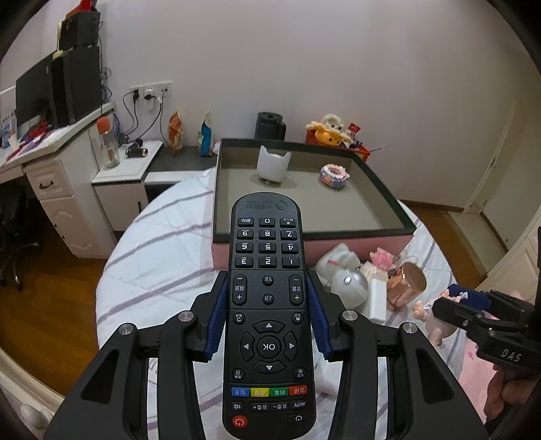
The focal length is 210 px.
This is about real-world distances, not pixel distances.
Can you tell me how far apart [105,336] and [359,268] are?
0.300 metres

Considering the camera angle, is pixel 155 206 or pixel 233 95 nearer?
pixel 155 206

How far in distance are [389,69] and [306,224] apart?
1288mm

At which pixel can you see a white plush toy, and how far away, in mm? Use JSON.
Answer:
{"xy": [337, 262], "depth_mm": 212}

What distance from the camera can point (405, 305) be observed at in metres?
0.209

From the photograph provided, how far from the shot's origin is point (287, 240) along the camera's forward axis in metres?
0.121

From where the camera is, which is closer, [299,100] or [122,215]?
[122,215]

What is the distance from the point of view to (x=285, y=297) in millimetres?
102

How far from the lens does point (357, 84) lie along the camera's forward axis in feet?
3.055

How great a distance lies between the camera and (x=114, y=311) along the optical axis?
6.57 inches

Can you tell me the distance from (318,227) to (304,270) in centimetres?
19.8

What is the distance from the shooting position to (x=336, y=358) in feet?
0.207

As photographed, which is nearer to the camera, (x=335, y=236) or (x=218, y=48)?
(x=335, y=236)

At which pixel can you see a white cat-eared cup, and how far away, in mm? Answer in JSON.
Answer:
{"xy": [273, 165], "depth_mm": 338}

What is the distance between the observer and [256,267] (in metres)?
0.110

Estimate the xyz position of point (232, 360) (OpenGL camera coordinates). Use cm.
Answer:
(-1.6, -6.4, -8.1)

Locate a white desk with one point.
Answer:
(50, 169)

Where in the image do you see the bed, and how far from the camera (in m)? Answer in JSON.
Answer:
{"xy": [158, 258], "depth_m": 0.226}

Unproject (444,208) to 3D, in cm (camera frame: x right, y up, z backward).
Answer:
(220.8, 17.4, -185.6)

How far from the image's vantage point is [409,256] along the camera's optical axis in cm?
28.3

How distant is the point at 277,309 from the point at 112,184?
1.007m
